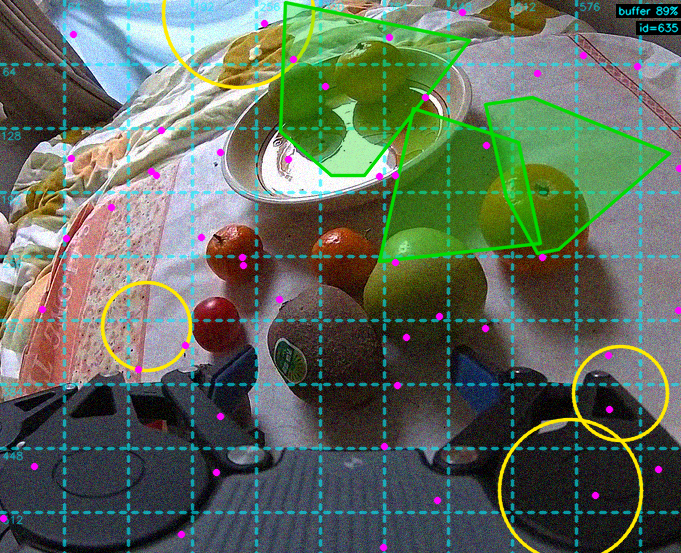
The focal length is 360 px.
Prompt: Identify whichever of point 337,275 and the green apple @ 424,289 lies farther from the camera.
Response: The farther one is point 337,275.

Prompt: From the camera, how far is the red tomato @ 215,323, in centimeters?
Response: 20.5 centimeters.

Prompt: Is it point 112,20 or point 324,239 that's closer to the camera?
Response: Point 324,239 sits closer.

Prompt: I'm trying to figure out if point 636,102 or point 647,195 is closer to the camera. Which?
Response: Point 647,195, I think.

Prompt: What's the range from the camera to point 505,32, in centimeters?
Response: That's 60.8 centimeters.

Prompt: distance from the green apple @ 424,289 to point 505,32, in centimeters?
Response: roughly 78.9 centimeters

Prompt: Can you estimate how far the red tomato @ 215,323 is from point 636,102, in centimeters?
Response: Straight line: 37.2 centimeters.

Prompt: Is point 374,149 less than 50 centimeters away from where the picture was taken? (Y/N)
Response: Y.

